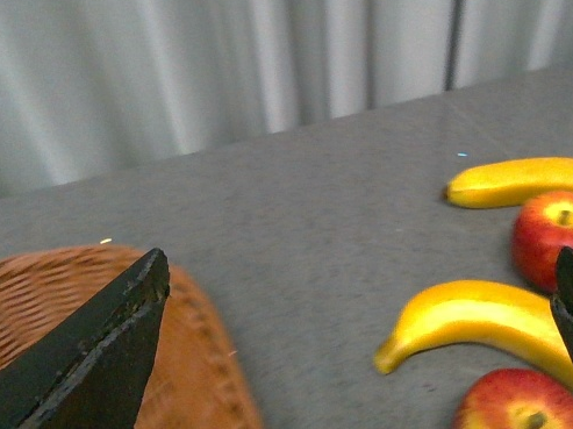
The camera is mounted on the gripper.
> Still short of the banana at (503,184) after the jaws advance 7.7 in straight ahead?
yes
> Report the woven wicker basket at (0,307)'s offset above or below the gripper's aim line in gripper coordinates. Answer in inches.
7.0 in down
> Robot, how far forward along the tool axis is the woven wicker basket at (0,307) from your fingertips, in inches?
about 5.7 in
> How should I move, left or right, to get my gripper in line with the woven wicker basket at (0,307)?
left
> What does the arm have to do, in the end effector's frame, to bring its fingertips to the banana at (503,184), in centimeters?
16.4 cm right, 15.9 cm down, 26.9 cm forward
